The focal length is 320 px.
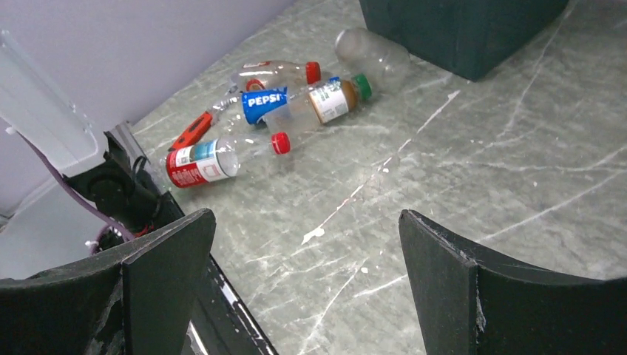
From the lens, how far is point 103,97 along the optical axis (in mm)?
647

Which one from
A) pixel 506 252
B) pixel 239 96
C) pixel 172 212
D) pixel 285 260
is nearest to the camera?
pixel 506 252

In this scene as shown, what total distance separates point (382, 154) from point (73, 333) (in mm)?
426

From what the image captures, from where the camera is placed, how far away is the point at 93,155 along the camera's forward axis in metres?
0.387

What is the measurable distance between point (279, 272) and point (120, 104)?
1.750ft

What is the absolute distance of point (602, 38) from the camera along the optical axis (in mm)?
463

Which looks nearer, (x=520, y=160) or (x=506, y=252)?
(x=506, y=252)

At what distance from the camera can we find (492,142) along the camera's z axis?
0.423 m

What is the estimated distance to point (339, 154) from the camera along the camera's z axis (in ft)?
1.590

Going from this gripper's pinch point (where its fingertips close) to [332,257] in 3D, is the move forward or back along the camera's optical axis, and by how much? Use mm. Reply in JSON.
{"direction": "forward", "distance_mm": 249}

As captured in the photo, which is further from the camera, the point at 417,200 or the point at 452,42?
the point at 452,42

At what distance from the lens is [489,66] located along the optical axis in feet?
1.546

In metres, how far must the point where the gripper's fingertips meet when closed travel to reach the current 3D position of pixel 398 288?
0.251

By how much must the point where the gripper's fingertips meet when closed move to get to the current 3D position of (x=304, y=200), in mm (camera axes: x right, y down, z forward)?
(-15, 16, 308)

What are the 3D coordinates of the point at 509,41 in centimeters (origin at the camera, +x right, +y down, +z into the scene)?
(27.8, -19.6, 46.4)

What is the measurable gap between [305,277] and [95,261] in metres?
0.327

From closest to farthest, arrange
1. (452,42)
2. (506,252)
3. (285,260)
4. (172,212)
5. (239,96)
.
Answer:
(506,252) → (285,260) → (452,42) → (172,212) → (239,96)

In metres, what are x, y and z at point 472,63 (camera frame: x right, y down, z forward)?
(0.220, -0.163, 0.459)

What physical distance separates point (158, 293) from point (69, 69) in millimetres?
680

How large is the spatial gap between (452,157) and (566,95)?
6.96 inches

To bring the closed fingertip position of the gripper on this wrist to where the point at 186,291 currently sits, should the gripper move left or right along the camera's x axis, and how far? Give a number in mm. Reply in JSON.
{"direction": "left", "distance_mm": 44}

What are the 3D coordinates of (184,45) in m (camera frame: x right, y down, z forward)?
(-0.293, -0.284, 0.693)

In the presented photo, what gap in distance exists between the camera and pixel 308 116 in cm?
50.5

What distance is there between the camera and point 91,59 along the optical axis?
1.968ft

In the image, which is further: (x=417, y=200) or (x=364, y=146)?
(x=364, y=146)

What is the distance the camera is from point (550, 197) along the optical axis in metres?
0.363

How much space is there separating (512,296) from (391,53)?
1.570ft
